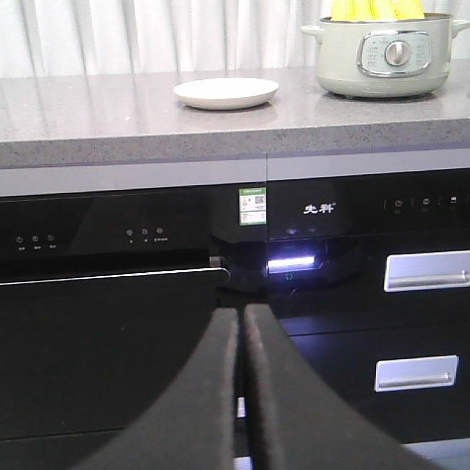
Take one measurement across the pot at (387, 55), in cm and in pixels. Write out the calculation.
Actual size ~ 23.1 cm
Edge pixels: (316, 58), (449, 53)
Size in the image = sqrt((449 - 316)**2 + (58 - 53)**2) = 133 px
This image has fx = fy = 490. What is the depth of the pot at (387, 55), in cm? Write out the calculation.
Depth = focal length * actual size / size in the image = 490 * 23.1 / 133 = 85.1 cm
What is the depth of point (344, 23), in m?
0.839
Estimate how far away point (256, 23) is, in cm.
127.1
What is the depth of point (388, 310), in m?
0.907
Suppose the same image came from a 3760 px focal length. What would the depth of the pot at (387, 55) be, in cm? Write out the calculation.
Depth = focal length * actual size / size in the image = 3760 * 23.1 / 133 = 653.1 cm
